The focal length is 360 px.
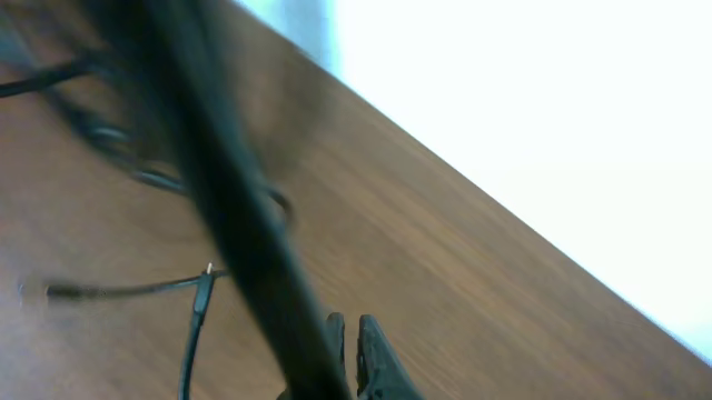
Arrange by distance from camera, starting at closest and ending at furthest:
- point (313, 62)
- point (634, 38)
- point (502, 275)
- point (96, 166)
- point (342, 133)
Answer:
point (634, 38), point (96, 166), point (502, 275), point (342, 133), point (313, 62)

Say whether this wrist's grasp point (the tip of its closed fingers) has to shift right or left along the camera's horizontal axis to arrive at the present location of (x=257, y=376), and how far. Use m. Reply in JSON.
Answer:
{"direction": "left", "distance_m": 0.082}

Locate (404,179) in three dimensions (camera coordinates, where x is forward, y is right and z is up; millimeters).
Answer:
(457, 65, 25)

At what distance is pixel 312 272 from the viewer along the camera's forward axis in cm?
36.9

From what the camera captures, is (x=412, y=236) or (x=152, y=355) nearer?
(x=152, y=355)

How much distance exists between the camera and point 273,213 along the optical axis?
0.39 m

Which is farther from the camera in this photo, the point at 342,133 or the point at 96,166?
the point at 342,133

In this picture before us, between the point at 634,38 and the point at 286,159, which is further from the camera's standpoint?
the point at 286,159

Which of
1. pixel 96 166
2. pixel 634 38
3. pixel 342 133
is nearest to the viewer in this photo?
pixel 634 38

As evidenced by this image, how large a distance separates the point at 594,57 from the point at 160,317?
44.1 cm

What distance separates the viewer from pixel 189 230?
0.36m

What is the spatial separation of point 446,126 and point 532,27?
0.15 metres

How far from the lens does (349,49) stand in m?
0.48

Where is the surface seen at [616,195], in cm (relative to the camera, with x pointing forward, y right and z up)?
(37.0, 27.3, 0.4)

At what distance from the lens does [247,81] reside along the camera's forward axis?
0.48 m

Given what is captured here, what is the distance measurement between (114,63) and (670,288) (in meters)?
0.70

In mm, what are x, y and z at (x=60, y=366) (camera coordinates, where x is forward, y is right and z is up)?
(283, -231, -132)

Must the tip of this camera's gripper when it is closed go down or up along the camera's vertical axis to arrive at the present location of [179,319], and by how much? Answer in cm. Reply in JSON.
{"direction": "down", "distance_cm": 7.2}

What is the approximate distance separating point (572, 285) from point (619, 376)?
102 mm

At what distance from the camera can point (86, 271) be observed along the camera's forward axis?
0.32 metres

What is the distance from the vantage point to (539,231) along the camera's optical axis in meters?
0.46

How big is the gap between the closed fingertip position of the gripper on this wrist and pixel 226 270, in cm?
28.8

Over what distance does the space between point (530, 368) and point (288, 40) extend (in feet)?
1.73

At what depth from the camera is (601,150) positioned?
0.35 metres

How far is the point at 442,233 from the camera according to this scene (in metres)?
0.43

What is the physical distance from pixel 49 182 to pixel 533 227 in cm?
54.7

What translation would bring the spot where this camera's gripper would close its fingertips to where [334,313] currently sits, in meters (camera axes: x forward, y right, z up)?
(0.258, -0.018, -0.077)
